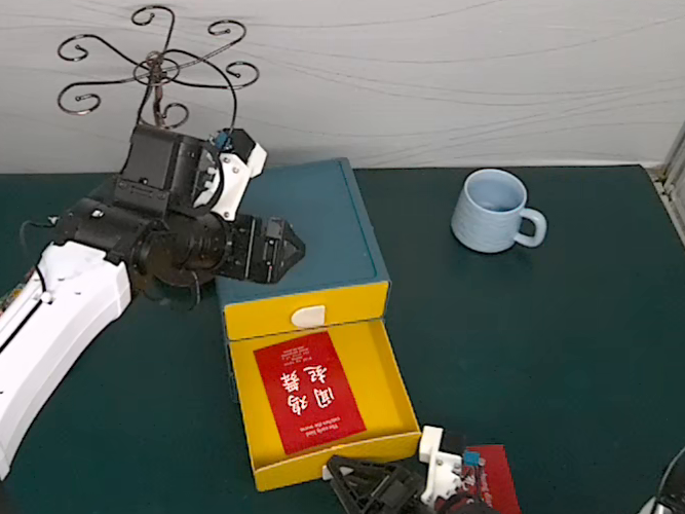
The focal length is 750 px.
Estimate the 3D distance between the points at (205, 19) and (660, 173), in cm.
81.5
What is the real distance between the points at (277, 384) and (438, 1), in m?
0.55
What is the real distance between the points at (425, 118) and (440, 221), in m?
0.17
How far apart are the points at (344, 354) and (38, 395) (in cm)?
47.9
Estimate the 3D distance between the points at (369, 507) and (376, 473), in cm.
4.5
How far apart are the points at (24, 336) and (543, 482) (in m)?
0.69
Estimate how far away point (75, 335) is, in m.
0.54
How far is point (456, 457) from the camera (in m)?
0.79
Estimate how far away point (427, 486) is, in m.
0.76
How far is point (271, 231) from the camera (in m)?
0.74
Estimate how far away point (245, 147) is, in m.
0.76
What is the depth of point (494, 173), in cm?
114.2
